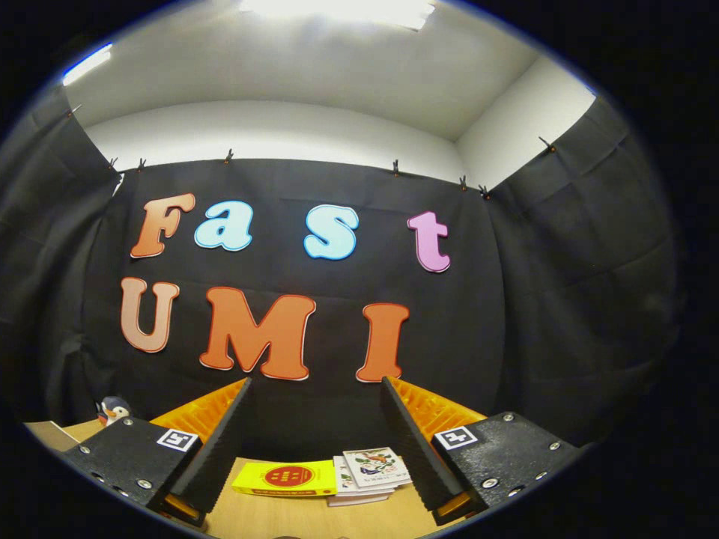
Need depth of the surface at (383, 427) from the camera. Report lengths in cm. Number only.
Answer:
70.1
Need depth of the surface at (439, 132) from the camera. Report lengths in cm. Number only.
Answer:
241.5
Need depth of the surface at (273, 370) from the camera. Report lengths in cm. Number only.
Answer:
71.9
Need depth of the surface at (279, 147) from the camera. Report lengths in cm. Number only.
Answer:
167.4
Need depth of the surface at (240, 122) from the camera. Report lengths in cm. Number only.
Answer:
168.5
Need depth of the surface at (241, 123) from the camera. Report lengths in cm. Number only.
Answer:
168.2
